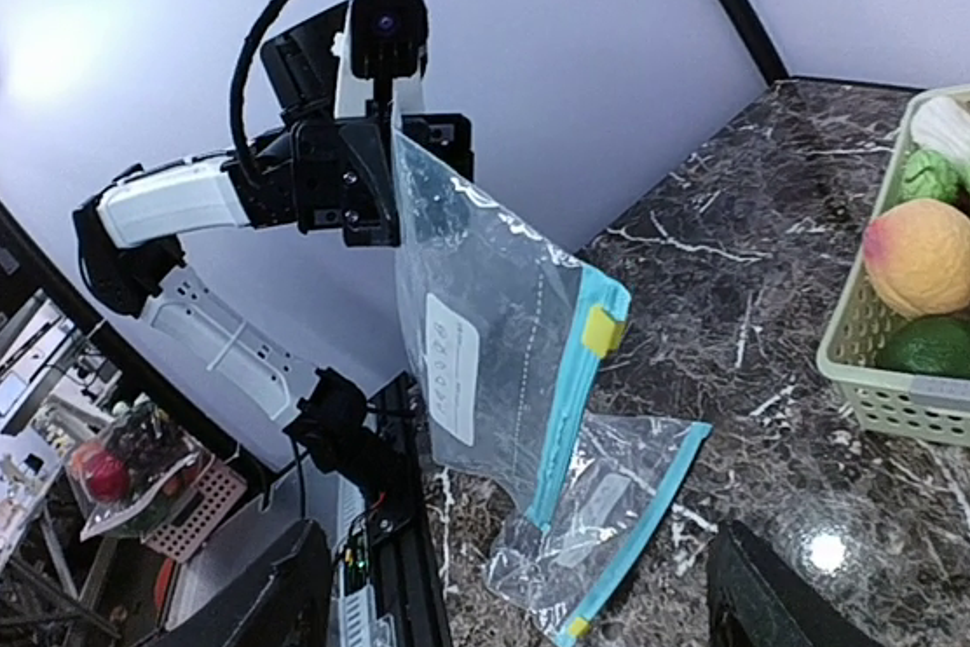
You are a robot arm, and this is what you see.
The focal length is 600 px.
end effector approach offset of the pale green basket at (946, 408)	124 mm
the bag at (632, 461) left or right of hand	Right
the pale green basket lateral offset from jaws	Right: 218 mm
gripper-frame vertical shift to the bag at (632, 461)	Down: 261 mm
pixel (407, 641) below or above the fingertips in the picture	Below
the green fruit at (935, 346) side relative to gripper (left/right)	Right
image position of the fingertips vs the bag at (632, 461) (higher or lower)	Lower
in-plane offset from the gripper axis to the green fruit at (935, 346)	Right: 234 mm, then down: 79 mm
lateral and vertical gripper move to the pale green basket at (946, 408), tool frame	Right: 218 mm, then down: 90 mm
